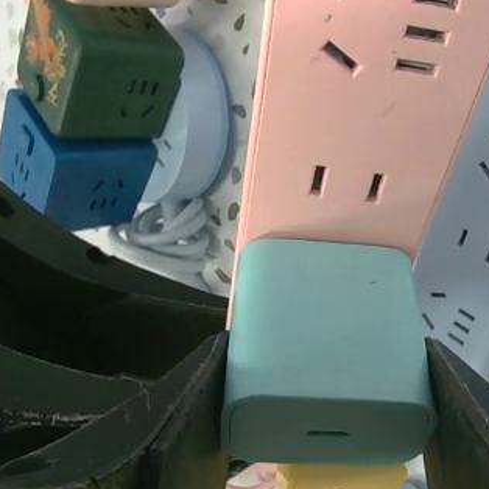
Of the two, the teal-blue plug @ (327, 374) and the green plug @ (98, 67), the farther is the green plug.
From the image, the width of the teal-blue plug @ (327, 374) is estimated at 1.5 inches.
